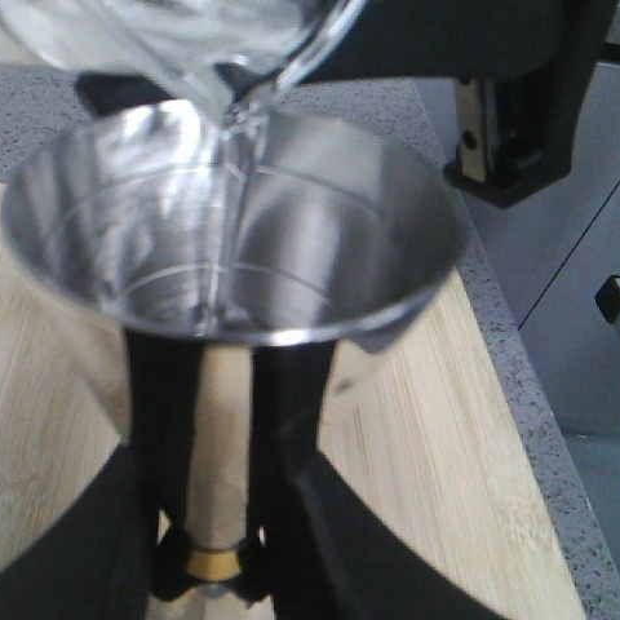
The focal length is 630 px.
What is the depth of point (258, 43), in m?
0.088
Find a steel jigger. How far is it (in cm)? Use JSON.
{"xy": [268, 280], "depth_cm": 11.1}
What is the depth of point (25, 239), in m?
0.067
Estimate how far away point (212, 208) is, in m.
0.091
